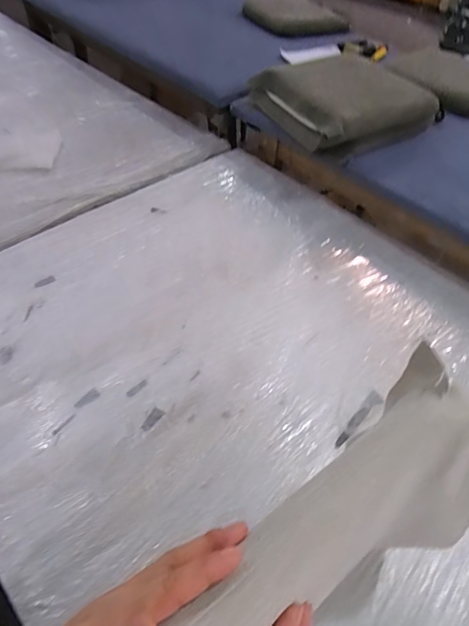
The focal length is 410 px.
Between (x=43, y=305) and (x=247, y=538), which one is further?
(x=43, y=305)

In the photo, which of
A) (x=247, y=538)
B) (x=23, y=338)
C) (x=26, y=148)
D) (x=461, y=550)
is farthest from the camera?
(x=26, y=148)

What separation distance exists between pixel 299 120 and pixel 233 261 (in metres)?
0.448

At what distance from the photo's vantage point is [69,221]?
118.4 centimetres

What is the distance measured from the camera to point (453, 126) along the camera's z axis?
136.2cm

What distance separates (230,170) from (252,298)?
0.568 metres

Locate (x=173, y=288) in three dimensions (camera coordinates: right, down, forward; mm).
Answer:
(-152, -61, 1033)

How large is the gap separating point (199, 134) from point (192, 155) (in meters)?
0.146

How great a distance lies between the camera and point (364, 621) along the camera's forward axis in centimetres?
62.3

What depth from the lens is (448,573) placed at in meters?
0.666

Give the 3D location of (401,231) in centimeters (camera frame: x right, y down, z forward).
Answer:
(49.6, -24.1, 122.3)

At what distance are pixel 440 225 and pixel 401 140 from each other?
29.3 cm

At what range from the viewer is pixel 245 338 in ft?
3.112

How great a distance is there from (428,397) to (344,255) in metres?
0.804

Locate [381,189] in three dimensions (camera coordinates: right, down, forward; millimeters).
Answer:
(431, -362, 1212)

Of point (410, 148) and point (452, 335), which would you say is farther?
point (410, 148)

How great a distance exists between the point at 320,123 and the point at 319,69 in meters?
0.324

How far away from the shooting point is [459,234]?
1.150m

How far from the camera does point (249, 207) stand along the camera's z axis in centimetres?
126.7

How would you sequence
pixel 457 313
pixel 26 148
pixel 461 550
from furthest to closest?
pixel 26 148
pixel 457 313
pixel 461 550

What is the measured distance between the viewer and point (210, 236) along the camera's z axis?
1180 mm

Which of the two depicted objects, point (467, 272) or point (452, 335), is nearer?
point (452, 335)

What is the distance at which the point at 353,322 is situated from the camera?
995mm
